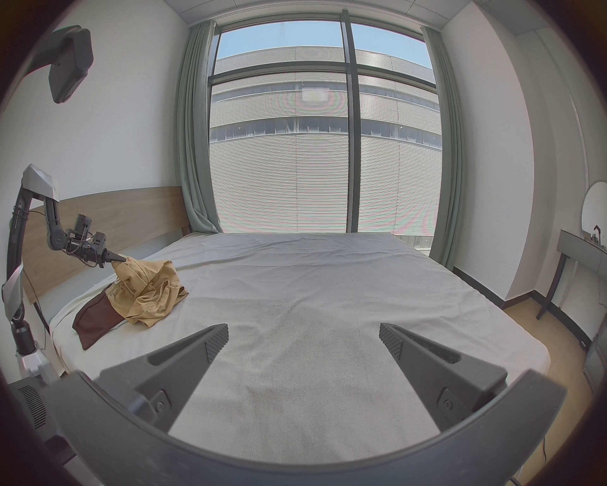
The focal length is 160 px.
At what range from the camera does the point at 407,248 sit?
1027mm

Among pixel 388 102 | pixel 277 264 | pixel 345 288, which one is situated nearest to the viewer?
pixel 345 288

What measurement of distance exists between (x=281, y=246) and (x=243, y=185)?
76.1 cm

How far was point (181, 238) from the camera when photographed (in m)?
1.259

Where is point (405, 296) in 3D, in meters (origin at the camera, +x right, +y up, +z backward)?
(0.381, -0.197, -0.535)

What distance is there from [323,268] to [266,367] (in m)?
0.534

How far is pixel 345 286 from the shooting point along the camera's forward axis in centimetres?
63.3

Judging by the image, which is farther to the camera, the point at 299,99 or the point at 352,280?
the point at 299,99

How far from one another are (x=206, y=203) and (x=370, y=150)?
5.145ft

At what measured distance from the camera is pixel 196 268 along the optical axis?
0.770m

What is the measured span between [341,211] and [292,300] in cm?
118.4

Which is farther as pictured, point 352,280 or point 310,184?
point 310,184

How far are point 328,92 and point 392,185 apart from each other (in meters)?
1.072

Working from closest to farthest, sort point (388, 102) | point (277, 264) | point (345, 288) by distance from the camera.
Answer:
1. point (345, 288)
2. point (277, 264)
3. point (388, 102)

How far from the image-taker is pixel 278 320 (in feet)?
1.505

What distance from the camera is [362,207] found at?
1.422 m

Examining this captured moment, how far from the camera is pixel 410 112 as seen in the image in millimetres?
1133

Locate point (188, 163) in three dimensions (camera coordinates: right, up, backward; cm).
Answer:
(-102.8, 71.9, -119.9)

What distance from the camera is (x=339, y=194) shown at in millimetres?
1495

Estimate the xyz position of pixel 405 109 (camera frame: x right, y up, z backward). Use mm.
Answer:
(982, 1277, -1131)

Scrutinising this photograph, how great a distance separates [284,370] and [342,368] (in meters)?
0.128

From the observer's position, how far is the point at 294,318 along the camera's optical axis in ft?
1.535
